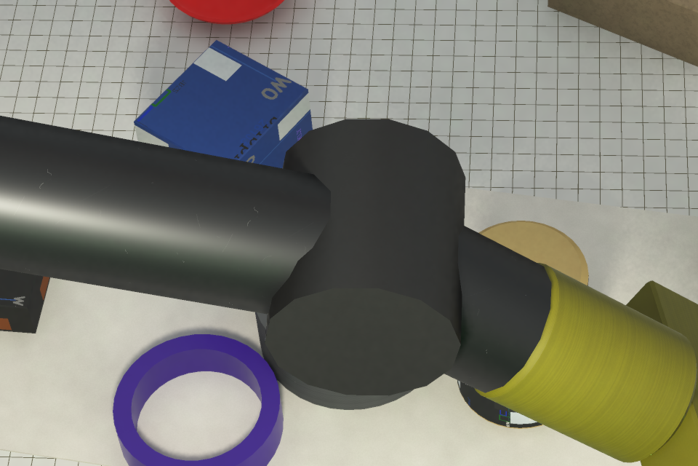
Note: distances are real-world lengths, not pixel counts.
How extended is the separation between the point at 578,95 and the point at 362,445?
0.298 m

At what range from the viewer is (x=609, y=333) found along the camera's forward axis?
845mm

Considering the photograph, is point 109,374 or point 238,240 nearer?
point 238,240

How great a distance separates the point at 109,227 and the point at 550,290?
7.18 inches

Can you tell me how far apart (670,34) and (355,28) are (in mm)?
211

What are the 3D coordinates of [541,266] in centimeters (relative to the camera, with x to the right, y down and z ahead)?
(7.8, 1.4, 85.0)

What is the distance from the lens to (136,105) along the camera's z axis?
138.3 cm

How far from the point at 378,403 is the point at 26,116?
1.081ft

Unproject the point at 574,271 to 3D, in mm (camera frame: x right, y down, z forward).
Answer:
(124, 21, 1146)

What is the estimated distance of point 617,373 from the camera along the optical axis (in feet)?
2.772

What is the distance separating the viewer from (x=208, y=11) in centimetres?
142.4

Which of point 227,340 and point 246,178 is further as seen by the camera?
point 227,340

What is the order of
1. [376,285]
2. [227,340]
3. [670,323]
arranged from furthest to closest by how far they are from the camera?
[227,340] → [670,323] → [376,285]

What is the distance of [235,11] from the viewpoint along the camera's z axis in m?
1.423

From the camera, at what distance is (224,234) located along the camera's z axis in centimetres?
78.5

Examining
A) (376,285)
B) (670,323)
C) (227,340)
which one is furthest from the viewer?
(227,340)

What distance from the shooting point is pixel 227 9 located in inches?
56.07

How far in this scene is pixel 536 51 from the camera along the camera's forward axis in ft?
4.564

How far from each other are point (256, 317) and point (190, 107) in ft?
0.427

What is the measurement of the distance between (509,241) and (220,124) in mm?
178

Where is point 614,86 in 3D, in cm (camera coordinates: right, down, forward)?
(17.4, -9.6, 136.9)

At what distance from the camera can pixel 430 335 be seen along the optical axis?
797 millimetres
